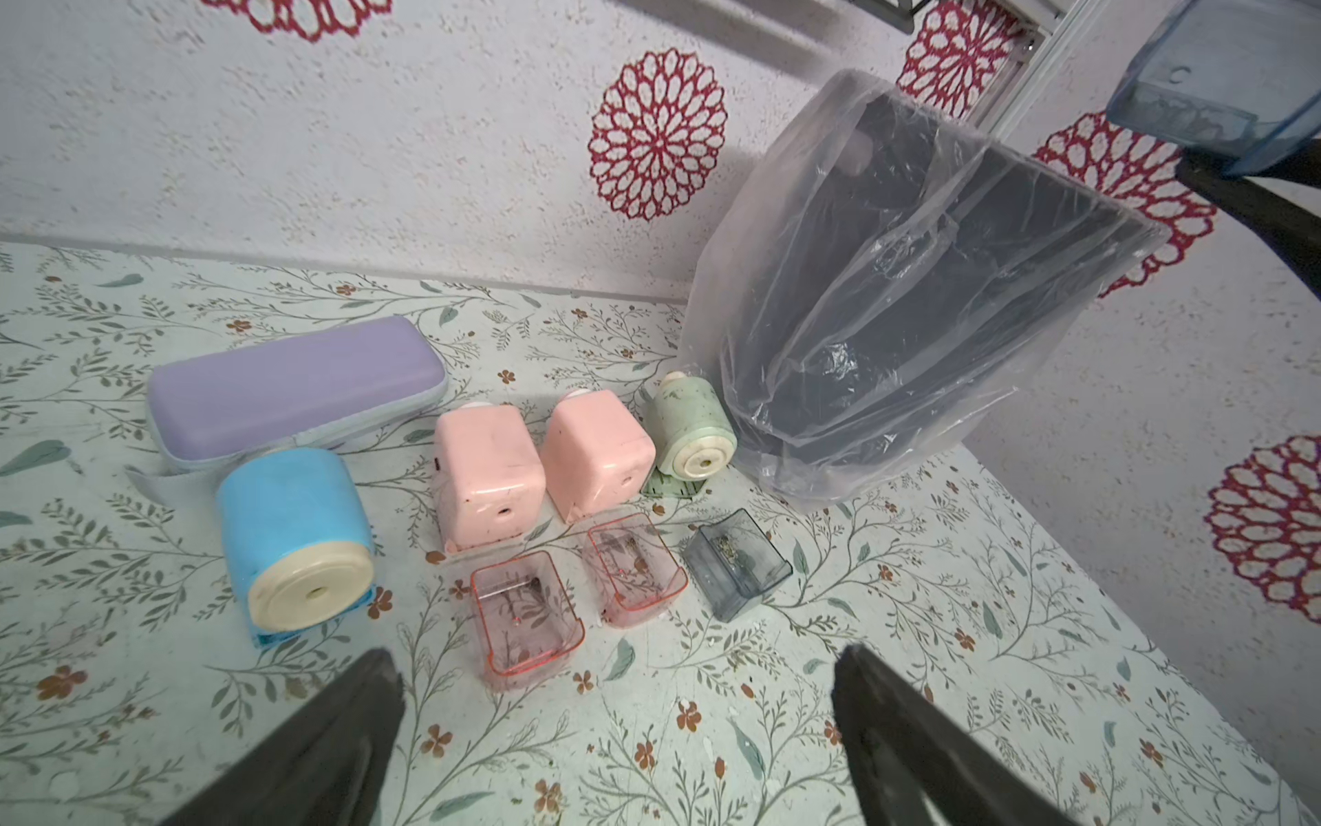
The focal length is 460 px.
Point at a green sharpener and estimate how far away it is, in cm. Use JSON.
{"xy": [689, 429], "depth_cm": 33.4}
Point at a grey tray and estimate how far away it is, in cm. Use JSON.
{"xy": [735, 561], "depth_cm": 35.9}
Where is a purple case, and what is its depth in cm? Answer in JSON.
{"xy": [292, 385], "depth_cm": 29.1}
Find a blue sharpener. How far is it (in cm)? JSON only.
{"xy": [292, 528], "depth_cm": 19.7}
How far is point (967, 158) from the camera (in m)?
0.251
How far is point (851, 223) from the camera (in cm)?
30.4
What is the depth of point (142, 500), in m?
0.262
